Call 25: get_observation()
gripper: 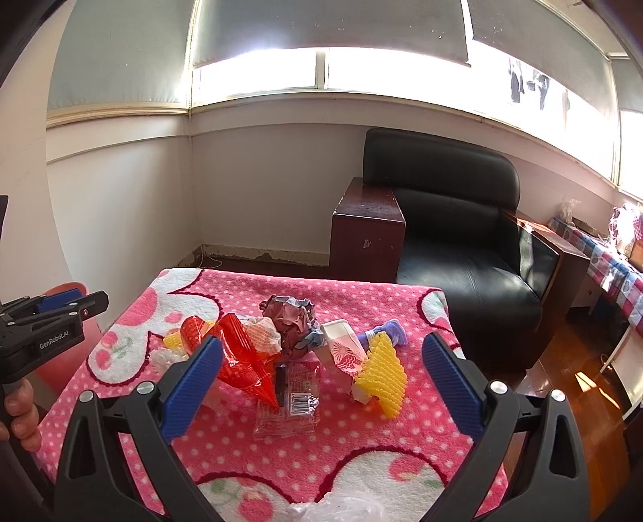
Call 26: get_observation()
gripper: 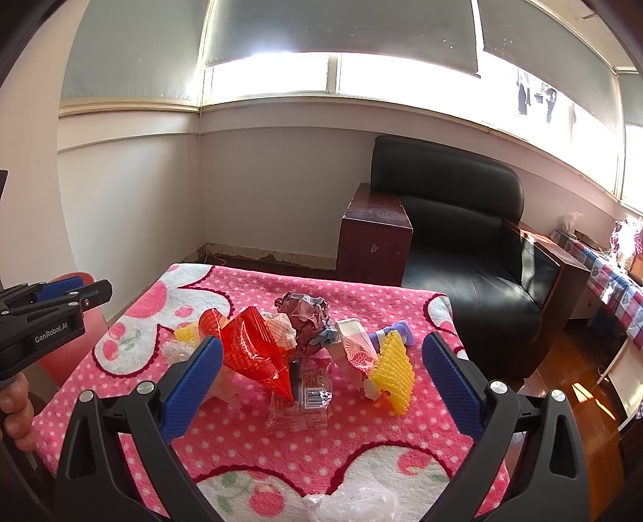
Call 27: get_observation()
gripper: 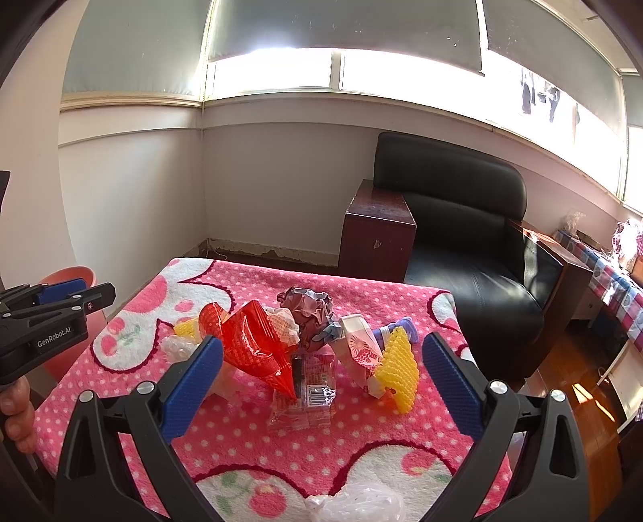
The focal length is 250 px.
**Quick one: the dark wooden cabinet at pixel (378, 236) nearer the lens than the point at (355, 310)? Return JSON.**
{"estimate": false}

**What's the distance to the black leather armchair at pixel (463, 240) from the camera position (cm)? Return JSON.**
{"estimate_cm": 96.0}

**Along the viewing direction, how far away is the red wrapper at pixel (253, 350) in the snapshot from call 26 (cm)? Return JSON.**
{"estimate_cm": 18.3}

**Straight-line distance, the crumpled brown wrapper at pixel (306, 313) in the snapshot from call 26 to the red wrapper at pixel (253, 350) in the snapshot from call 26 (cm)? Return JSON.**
{"estimate_cm": 8.8}

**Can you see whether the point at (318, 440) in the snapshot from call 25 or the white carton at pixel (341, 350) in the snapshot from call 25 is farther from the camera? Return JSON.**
{"estimate": "white carton at pixel (341, 350) in the snapshot from call 25"}

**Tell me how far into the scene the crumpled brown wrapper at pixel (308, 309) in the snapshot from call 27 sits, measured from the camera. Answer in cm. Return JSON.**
{"estimate_cm": 25.5}

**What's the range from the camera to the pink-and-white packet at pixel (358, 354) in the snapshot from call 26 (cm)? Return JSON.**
{"estimate_cm": 24.7}

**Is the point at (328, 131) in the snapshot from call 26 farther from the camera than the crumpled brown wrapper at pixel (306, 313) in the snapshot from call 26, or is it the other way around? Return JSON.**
{"estimate": "point at (328, 131) in the snapshot from call 26"}

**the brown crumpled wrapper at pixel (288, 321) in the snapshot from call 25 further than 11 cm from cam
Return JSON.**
{"estimate": true}

